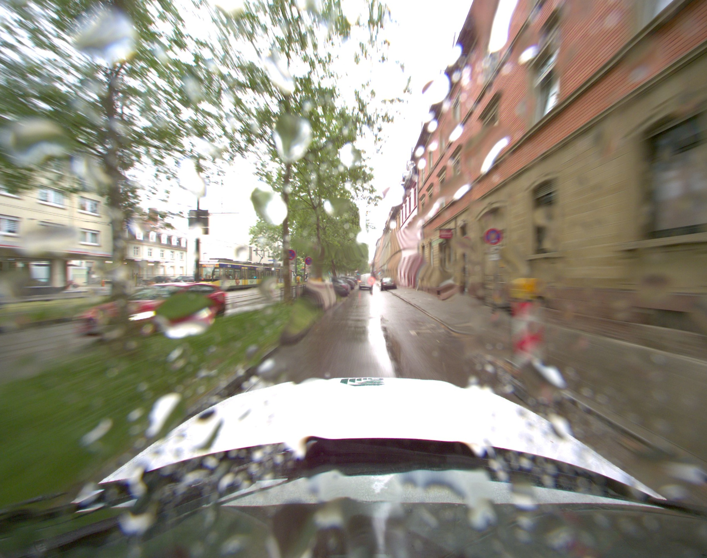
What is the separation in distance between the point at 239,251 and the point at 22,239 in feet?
96.6

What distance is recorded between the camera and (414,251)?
2634 cm

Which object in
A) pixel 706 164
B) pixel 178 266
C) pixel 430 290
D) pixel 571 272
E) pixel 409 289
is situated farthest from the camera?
pixel 178 266

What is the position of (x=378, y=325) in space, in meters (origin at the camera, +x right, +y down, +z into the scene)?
(0.65, 1.52, 8.45)

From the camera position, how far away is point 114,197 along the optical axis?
11.3 ft

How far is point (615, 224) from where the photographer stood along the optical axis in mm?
5272

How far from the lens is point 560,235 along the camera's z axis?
22.1 feet

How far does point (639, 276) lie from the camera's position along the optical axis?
4.83 meters

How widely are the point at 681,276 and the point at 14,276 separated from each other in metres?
39.1

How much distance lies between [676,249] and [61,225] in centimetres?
3483

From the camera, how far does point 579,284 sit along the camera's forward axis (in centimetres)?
618

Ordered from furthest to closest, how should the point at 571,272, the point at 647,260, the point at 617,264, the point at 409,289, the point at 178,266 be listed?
the point at 178,266, the point at 409,289, the point at 571,272, the point at 617,264, the point at 647,260

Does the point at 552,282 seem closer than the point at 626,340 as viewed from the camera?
No

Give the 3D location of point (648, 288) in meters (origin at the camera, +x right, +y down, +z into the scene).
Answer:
(5.12, 0.19, 4.67)

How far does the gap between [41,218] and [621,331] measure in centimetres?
3379

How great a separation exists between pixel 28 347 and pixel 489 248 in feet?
41.1

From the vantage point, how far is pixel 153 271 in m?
64.5

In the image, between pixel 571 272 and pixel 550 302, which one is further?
pixel 550 302

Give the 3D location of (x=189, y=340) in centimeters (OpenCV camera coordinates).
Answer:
(-305, 113, 478)

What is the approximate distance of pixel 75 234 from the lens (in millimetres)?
22884

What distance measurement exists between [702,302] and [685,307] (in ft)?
0.78

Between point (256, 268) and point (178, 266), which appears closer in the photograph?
point (256, 268)

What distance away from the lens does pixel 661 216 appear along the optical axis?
4.83 m
